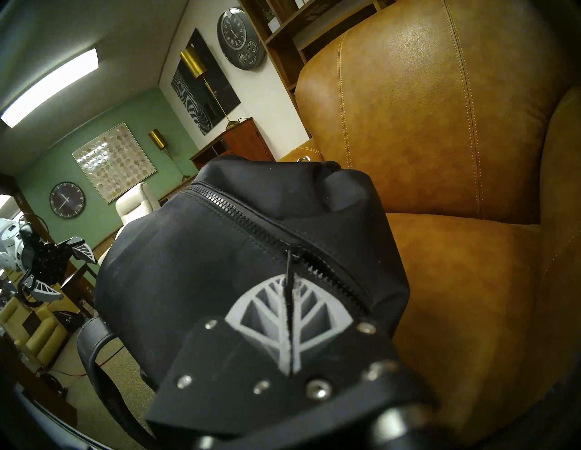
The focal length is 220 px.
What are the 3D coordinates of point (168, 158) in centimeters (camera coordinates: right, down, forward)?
(-226.3, -116.1, 400.7)

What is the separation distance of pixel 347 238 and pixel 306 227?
0.028 meters

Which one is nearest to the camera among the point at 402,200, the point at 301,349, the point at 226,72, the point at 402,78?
the point at 301,349

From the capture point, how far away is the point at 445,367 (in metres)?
0.190

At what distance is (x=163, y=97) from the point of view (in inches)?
151.53

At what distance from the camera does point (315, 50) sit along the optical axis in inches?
55.34

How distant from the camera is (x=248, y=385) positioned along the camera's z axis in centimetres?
4.9

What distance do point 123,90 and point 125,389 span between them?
13.590 ft

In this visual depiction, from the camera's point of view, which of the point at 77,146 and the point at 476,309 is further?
the point at 77,146

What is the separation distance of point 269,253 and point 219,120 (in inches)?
136.76

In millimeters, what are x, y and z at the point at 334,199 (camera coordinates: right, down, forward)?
(37, -16, 171)

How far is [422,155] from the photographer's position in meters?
0.408

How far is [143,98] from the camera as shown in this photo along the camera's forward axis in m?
3.645

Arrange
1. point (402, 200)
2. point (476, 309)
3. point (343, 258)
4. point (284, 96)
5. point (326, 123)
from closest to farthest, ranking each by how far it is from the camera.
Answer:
point (343, 258), point (476, 309), point (402, 200), point (326, 123), point (284, 96)

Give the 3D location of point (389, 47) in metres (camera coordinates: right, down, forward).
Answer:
(0.215, -0.365, 0.408)

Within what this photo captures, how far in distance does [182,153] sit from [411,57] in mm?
4513

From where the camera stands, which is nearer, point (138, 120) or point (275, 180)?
point (275, 180)

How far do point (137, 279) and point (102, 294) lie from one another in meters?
0.044

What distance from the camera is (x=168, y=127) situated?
396.2 cm

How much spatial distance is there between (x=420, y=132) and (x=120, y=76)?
4.025 m

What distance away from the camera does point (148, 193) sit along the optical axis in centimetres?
253.2

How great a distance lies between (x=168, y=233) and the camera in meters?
0.156

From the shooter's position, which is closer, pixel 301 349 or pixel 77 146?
pixel 301 349
